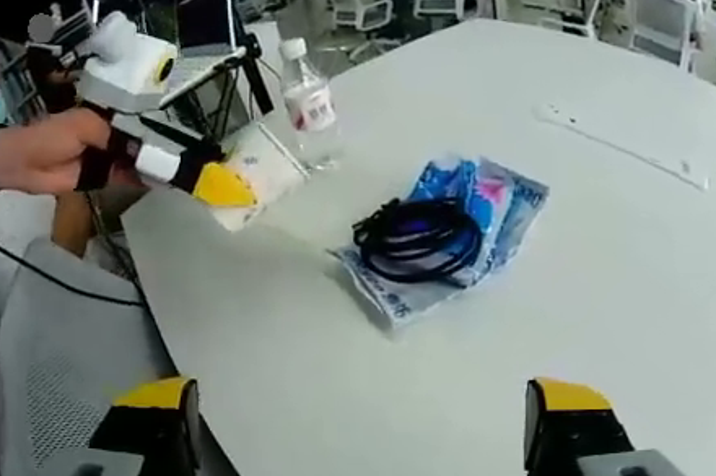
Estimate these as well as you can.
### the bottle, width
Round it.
About 5 centimeters across.

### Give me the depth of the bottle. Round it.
It's 38 centimeters away.

